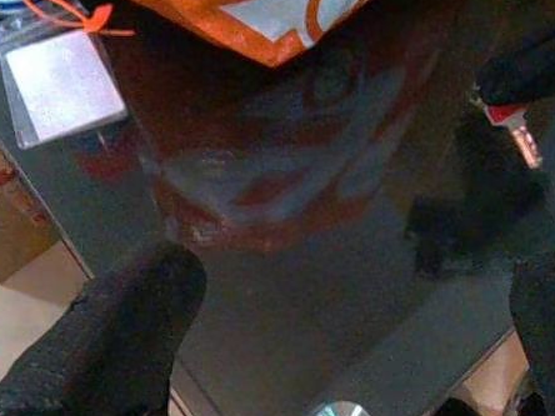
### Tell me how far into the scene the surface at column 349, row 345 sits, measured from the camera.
8.9 inches

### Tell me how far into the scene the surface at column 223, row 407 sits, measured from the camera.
8.5 inches

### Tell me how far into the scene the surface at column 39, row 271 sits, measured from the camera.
35.8 inches

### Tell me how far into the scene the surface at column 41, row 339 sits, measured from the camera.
2.6 inches

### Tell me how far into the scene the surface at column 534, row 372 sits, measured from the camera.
3.5 inches

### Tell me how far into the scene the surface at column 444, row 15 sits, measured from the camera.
12.9 inches

